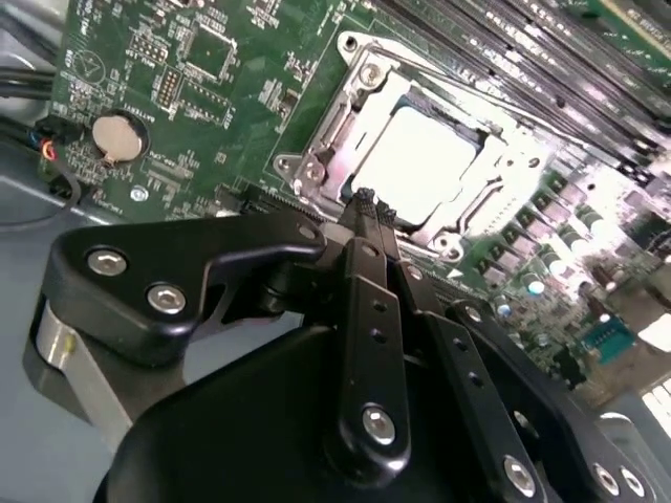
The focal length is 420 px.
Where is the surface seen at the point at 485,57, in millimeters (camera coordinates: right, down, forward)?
(58, -73, 156)

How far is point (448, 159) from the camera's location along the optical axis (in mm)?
173

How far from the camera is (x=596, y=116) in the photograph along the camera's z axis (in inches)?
6.60

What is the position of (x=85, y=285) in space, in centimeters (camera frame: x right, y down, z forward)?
(-4.0, 0.6, 6.6)

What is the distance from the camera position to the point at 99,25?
0.154 meters

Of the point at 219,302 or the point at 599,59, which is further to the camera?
the point at 599,59

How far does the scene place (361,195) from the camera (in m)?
0.157

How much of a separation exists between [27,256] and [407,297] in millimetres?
147

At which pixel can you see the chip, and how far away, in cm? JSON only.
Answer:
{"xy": [418, 157], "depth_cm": 17.2}

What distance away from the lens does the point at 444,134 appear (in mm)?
167

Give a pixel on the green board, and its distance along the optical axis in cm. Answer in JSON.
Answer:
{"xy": [188, 94], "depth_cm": 16.8}

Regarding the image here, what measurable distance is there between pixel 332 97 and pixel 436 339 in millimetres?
113

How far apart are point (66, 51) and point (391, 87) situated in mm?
126

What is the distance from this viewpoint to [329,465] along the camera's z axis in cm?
6.1

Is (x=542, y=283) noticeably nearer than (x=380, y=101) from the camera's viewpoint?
No

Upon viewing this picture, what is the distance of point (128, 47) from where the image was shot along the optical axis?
0.158 metres

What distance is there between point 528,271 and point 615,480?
147 mm

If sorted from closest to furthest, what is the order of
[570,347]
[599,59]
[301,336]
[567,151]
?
[301,336] < [599,59] < [567,151] < [570,347]

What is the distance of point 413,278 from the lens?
0.120 meters
